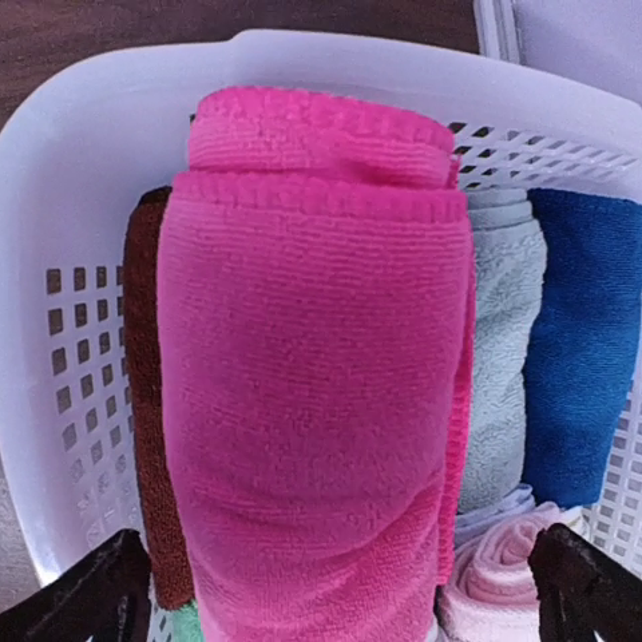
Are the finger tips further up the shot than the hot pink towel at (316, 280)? No
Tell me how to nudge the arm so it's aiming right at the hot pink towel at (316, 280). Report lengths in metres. Left: 0.005m; up: 0.061m
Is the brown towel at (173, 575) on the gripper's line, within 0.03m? No
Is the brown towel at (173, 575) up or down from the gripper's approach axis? Down
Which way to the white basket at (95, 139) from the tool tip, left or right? Left
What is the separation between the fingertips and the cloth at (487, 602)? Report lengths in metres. Around 0.076m
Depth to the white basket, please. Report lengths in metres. Around 0.094m
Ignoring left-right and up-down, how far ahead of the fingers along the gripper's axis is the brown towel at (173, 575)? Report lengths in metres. Around 0.023m
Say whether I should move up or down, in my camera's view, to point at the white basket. Up
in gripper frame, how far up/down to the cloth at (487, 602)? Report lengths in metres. Down: 0.054m
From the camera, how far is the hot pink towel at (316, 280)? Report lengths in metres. Around 0.078m
